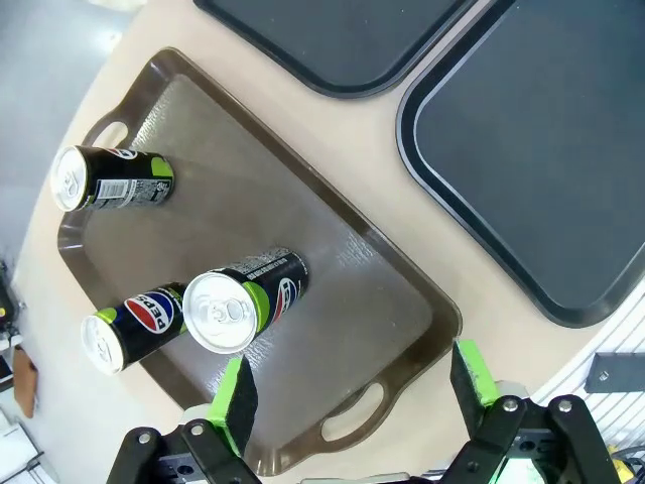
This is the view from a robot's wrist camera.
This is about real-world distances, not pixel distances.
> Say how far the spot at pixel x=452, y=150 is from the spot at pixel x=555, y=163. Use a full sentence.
A straight line from the spot at pixel x=452, y=150 to the spot at pixel x=555, y=163 would be 9.3 centimeters long.
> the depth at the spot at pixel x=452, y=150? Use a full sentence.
The z-distance from the camera to the spot at pixel x=452, y=150 is 27.8 centimeters.
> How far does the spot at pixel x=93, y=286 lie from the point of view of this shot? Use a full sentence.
The z-distance from the camera to the spot at pixel x=93, y=286 is 37.5 centimeters.
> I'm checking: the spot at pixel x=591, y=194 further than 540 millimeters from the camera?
Nope
